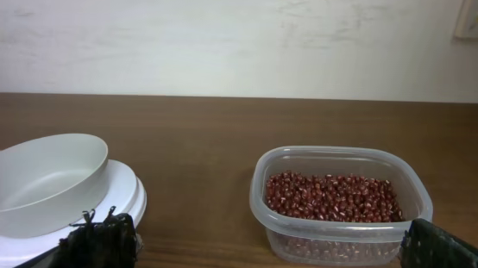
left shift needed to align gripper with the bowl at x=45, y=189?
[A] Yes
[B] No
A
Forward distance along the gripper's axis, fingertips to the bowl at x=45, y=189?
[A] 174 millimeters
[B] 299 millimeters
A
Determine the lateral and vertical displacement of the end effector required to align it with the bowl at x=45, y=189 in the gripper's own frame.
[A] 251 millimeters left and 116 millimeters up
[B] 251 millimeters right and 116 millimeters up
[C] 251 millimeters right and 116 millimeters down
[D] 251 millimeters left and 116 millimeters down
D
